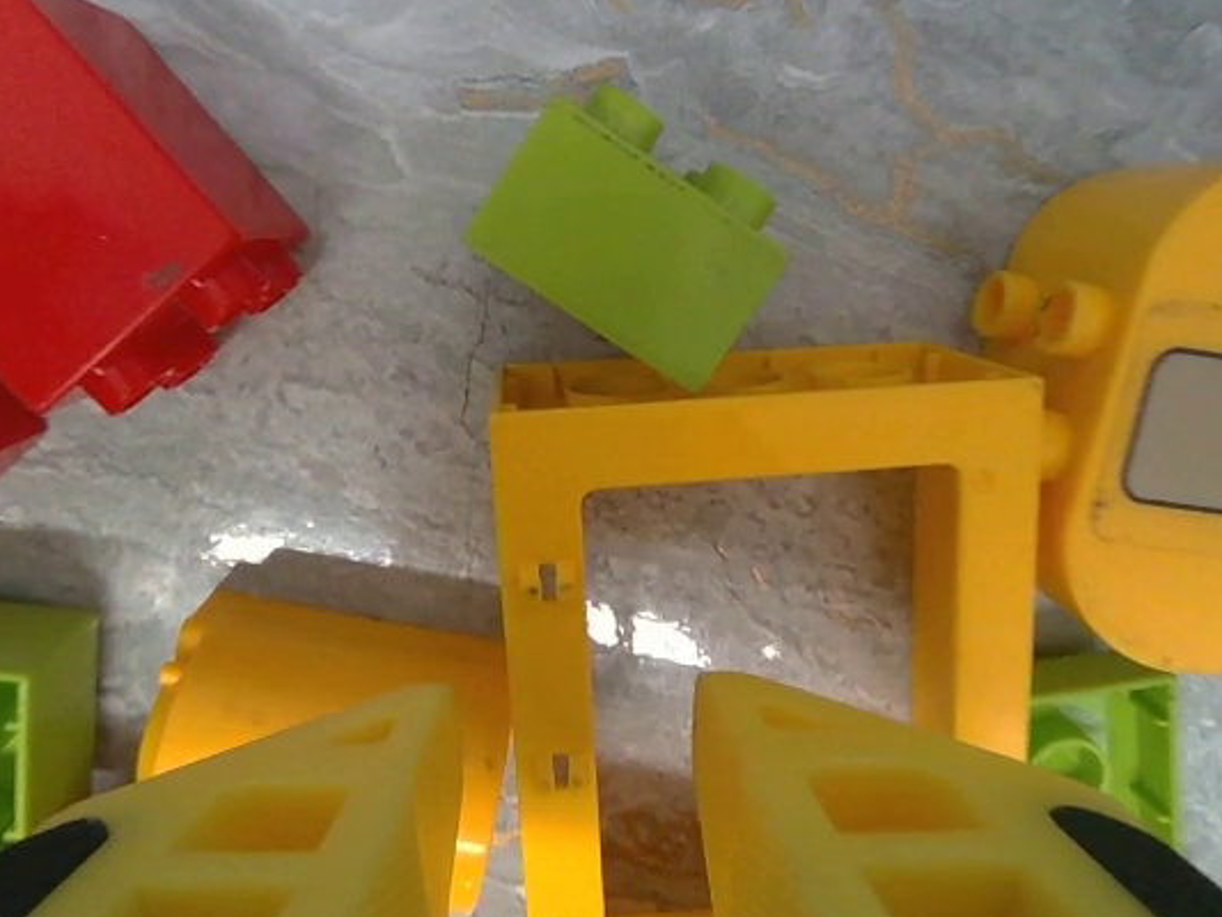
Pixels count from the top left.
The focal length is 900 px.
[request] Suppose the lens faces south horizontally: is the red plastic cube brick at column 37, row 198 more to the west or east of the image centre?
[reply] east
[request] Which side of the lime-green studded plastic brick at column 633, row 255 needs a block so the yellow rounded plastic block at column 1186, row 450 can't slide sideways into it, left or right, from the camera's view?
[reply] right
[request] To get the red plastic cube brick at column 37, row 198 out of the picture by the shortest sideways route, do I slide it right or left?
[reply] left
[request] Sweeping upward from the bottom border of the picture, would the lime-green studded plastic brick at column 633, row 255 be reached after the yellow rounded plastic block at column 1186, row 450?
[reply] yes
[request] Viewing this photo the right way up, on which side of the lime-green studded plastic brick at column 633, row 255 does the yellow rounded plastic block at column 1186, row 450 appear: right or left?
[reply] right
